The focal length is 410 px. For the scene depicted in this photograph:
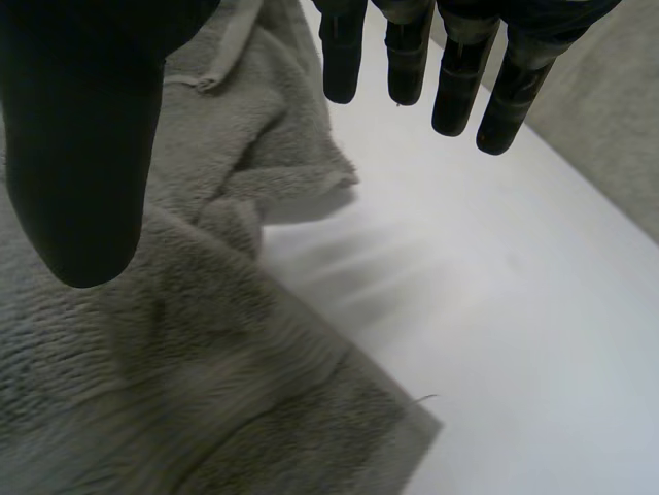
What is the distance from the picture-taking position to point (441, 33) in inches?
28.51

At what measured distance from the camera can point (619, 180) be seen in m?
0.578

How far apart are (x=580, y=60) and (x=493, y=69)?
0.129m

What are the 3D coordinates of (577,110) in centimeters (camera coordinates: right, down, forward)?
(37.4, -19.8, 59.9)

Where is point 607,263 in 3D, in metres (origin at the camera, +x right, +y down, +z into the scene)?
(0.335, 0.023, 0.480)

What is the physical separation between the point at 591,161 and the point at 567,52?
16.4cm

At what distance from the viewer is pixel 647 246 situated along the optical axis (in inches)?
21.39

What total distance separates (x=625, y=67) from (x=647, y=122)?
0.262 ft

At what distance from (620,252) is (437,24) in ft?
1.617

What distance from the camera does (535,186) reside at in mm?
518

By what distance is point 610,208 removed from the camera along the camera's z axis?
573 millimetres

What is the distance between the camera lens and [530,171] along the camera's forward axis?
1.765ft

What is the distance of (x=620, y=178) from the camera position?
578mm

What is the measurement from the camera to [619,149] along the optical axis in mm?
571

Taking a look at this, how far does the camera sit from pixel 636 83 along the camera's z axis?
1.777ft

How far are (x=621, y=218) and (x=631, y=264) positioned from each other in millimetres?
98

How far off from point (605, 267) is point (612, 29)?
334mm

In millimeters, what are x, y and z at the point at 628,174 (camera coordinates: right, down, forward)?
(430, -98, 570)
